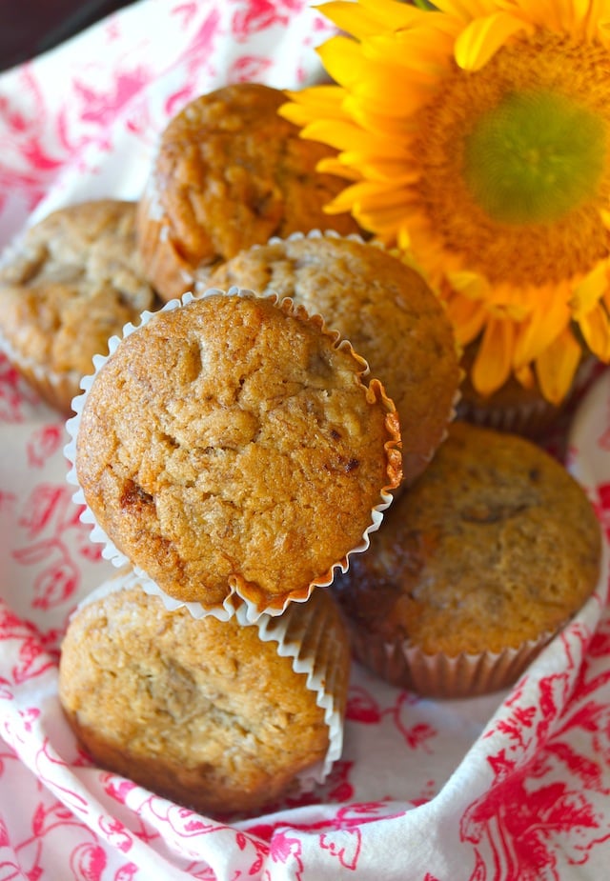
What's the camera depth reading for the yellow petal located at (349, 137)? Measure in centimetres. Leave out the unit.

36.8

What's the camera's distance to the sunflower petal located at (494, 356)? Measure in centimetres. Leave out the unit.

39.2

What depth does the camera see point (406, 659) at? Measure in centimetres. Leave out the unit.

36.5

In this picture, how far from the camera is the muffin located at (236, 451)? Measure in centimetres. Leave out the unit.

29.6

